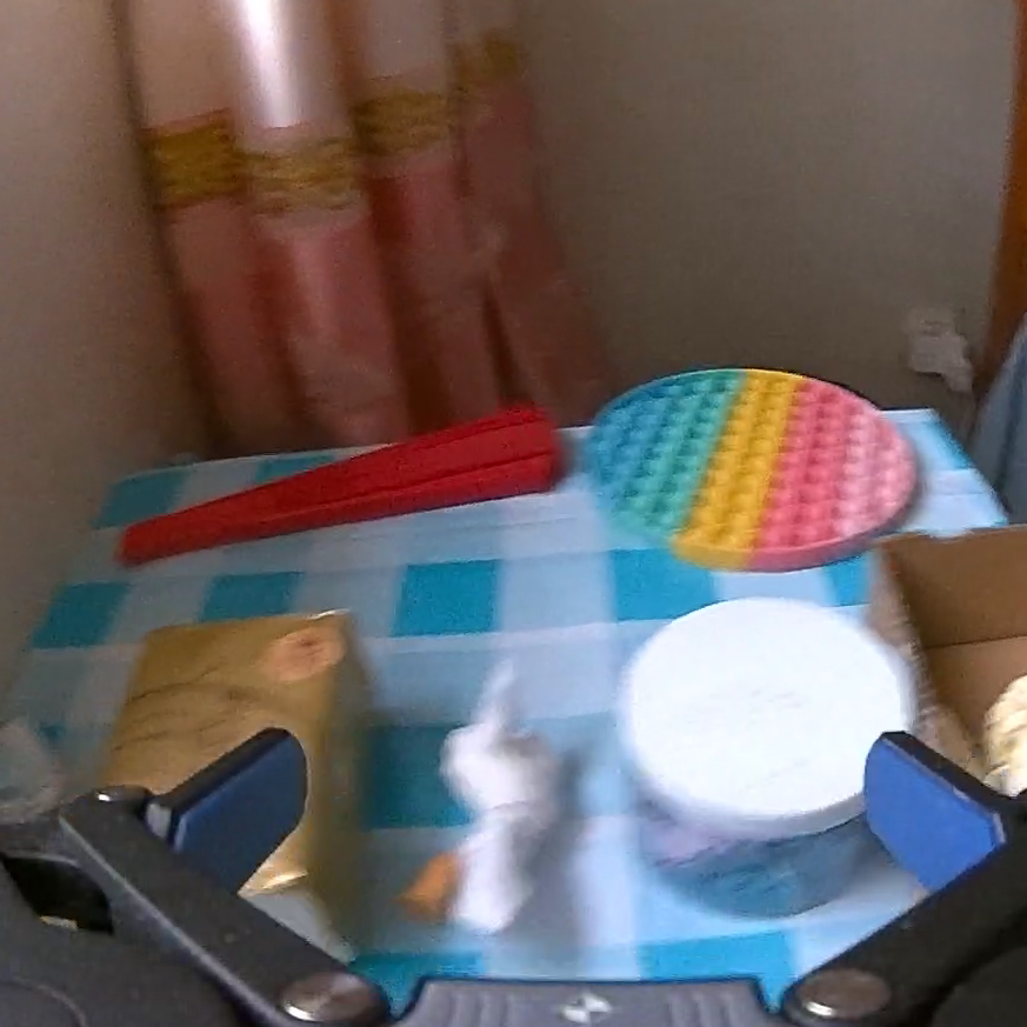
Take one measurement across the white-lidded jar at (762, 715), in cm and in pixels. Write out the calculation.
True size: about 11.8 cm
Opposite edges: (702, 901), (799, 602)
Apparent size = sqrt((799 - 702)^2 + (901 - 602)^2) = 314 px
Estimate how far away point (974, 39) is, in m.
1.01
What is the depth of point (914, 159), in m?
1.13
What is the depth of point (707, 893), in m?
0.30
